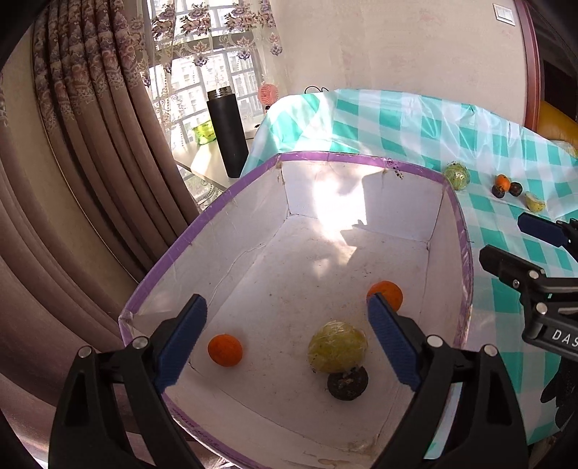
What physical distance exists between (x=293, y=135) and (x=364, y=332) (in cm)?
32.1

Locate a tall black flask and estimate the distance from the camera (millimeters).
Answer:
(228, 131), 436 millimeters

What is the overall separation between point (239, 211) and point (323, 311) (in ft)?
0.541

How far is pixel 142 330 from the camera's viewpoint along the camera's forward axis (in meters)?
0.170

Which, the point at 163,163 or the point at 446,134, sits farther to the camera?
the point at 163,163

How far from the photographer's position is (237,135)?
44.7 centimetres

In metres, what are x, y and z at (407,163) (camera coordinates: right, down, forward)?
(0.151, -0.093, 0.243)

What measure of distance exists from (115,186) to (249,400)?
0.684m

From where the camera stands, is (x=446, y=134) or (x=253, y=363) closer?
(x=253, y=363)

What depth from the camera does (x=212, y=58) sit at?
2.505 ft

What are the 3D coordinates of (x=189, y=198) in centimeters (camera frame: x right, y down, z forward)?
(-37.2, -14.3, 77.1)

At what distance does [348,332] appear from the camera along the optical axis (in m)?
0.192

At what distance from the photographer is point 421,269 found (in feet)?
0.852

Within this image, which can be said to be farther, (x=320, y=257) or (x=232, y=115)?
(x=232, y=115)

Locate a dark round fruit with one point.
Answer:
[347, 385]

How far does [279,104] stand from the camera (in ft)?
1.092

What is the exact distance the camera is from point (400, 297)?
21.1 centimetres

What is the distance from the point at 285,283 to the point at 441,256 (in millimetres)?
200

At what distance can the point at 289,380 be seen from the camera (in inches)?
7.82

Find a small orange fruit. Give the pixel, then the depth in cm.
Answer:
(224,349), 20.4 cm
